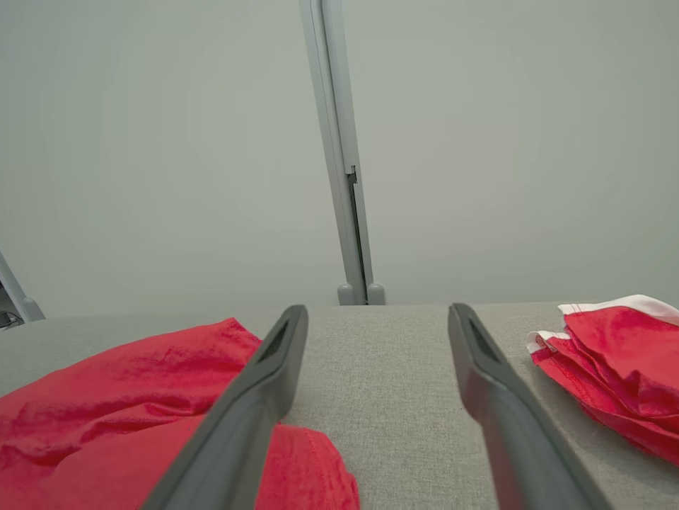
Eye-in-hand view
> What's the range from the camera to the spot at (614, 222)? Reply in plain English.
It's 62.0cm away.
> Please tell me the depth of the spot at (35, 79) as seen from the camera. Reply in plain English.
About 79.9cm.
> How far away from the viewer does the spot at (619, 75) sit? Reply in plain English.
54.5cm or so.
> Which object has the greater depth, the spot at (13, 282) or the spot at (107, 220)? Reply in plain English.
Looks like the spot at (13, 282).
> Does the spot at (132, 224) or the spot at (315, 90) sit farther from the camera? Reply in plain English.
I think the spot at (132, 224).
